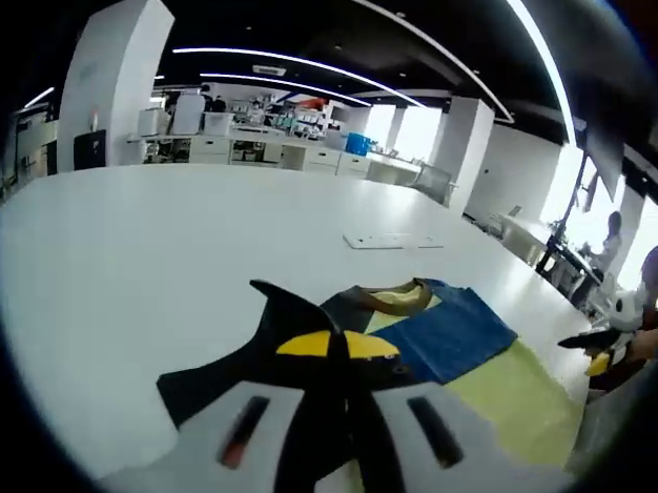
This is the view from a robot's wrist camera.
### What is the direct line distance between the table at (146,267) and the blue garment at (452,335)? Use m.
0.45 meters

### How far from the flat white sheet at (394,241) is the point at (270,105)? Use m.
Just about 6.32 meters.

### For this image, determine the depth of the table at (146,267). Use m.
Roughly 0.24 meters from the viewpoint.

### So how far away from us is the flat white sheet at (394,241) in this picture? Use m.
I'd say 0.50 meters.

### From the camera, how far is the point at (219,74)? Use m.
Roughly 4.27 meters.

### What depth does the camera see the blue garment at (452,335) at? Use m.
That's 0.26 meters.

